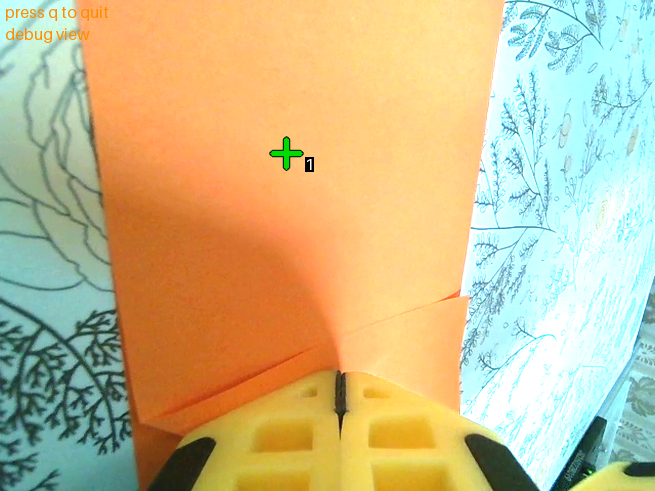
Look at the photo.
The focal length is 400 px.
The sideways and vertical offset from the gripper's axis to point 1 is 0.4 in left and 2.2 in up.
